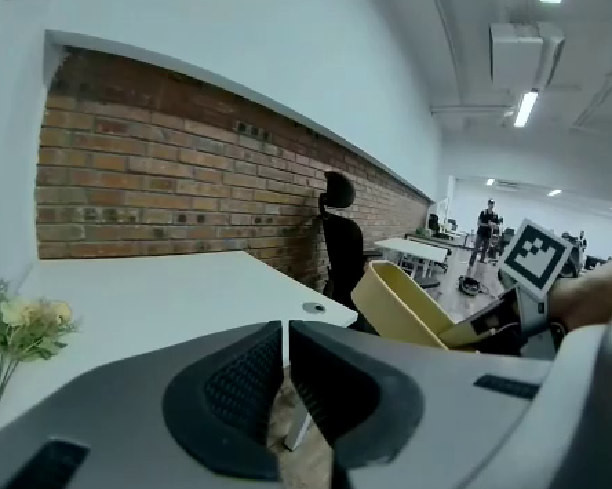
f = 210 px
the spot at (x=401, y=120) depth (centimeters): 179.6
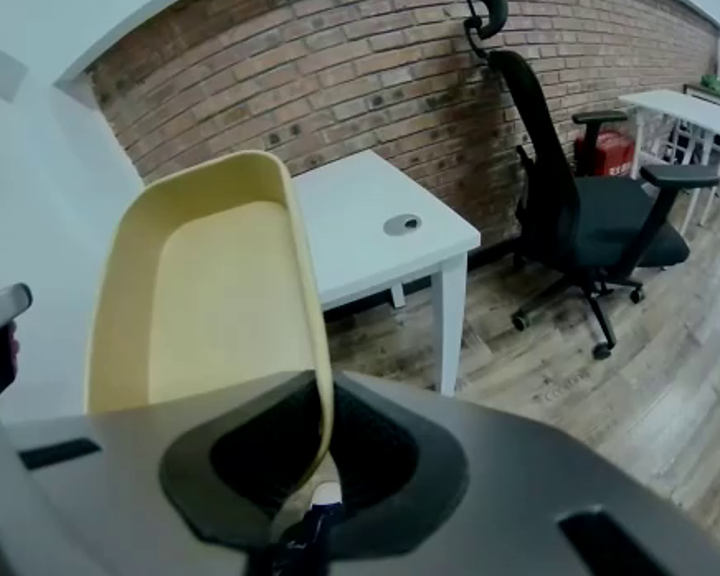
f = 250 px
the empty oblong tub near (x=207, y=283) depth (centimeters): 14.3
